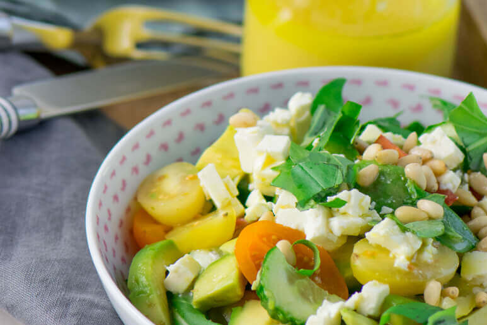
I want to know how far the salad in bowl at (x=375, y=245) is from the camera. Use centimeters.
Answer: 43.4 centimeters
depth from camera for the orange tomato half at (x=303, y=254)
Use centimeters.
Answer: 44.4 centimeters
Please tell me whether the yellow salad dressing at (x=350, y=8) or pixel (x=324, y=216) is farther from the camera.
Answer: The yellow salad dressing at (x=350, y=8)
